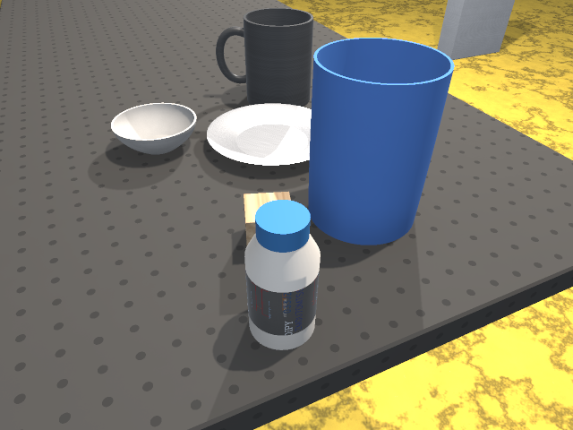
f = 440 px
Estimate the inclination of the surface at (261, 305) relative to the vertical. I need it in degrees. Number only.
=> 0
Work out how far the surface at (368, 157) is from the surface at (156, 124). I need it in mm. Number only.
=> 286
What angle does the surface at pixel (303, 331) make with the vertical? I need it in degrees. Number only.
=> 1
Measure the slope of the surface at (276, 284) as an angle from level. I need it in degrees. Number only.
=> 88
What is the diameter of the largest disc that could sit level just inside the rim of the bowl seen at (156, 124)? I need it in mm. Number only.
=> 82
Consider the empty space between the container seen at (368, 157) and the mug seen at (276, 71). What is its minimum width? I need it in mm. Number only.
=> 163
